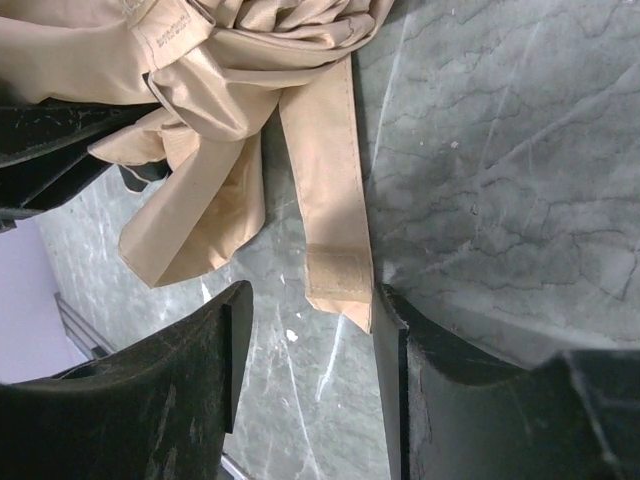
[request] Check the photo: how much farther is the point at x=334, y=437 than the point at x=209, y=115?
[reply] 7.3 centimetres.
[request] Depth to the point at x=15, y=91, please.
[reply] 13.2 centimetres.
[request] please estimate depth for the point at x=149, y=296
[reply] 34.7 centimetres.
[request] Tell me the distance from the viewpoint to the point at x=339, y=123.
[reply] 13.8 centimetres.
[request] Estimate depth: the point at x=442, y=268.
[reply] 13.0 centimetres.
